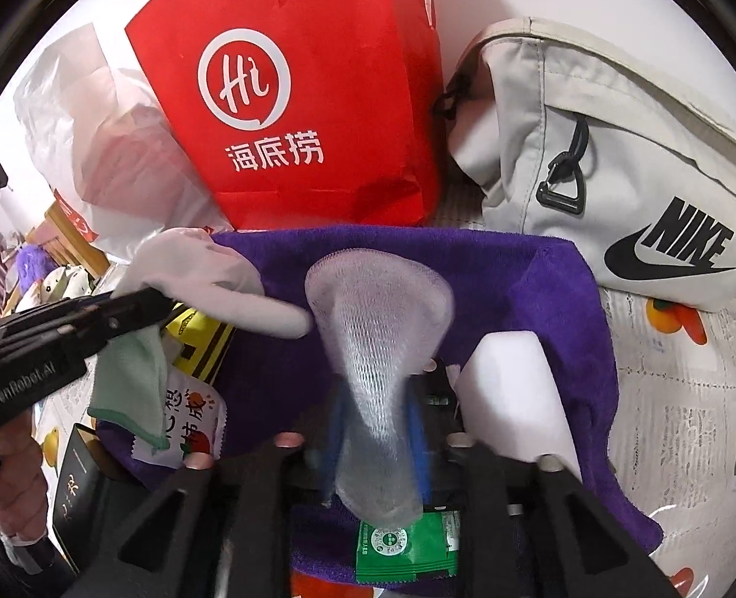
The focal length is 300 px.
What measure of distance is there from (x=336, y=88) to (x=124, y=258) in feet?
1.099

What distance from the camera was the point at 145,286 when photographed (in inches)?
4.73

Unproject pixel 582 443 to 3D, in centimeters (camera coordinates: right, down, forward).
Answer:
(10.3, 6.9, 10.3)

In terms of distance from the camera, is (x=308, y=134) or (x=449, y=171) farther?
(x=449, y=171)

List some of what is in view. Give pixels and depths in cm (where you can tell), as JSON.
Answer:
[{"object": "white mesh sock", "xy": [379, 297]}, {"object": "purple towel", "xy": [537, 293], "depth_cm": 15.7}, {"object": "white block", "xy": [508, 390], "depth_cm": 11.0}]

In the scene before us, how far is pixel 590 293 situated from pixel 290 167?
227mm

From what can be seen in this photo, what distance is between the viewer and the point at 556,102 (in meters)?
0.121

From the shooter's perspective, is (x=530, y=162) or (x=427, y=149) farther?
(x=427, y=149)

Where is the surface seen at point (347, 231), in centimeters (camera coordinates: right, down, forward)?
(-1.5, -4.9, 21.1)

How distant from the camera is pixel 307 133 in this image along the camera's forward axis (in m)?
0.182

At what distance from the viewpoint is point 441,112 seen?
7.86 inches

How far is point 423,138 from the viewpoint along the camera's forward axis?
0.182m

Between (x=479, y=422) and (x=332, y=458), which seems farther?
(x=479, y=422)

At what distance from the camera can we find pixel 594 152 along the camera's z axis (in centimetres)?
12.3

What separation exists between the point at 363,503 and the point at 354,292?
91 millimetres

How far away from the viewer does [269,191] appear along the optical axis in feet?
0.791

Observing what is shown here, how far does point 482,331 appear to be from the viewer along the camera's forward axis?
0.179 metres

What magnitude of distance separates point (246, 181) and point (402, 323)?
0.674ft
